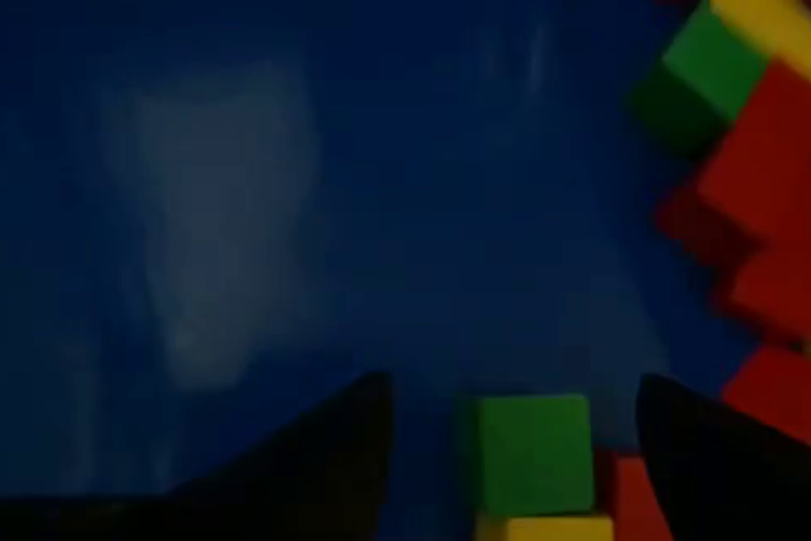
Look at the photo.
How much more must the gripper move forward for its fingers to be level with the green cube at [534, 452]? It's 0.9 cm.
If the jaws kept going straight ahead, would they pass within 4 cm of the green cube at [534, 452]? yes
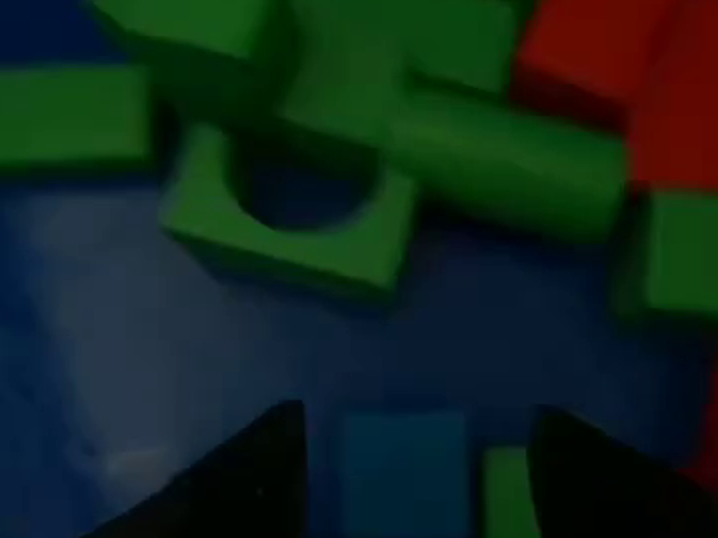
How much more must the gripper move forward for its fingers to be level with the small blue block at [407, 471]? It's 3.4 cm.
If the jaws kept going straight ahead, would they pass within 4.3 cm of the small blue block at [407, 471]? yes
